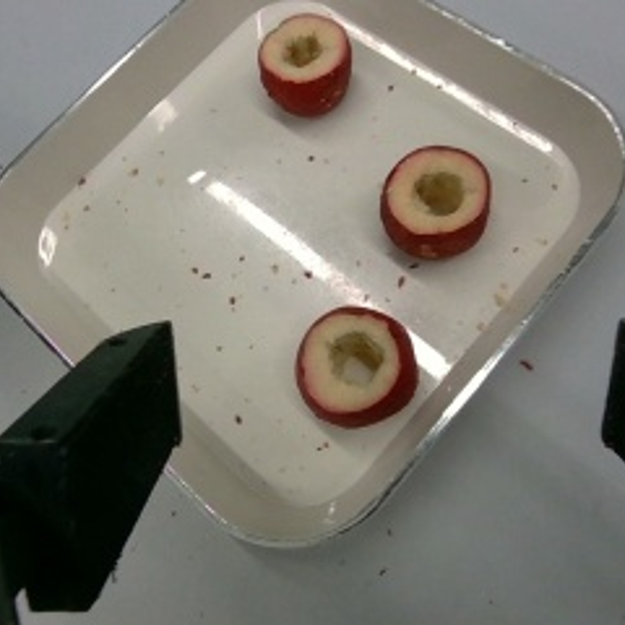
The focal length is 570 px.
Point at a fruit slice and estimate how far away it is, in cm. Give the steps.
Position in the image: (355, 360)
Endpoints: (298, 367), (415, 367)
Span in the image = 415 - 298 = 117 px
Actual span: about 2.9 cm
Distance = focal length * actual span / span in the image = 570 * 2.9 / 117 = 14.1 cm
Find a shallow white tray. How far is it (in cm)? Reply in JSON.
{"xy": [180, 209], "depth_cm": 18.0}
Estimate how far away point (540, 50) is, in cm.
18.3
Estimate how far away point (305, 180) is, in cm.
17.7
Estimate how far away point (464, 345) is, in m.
0.155
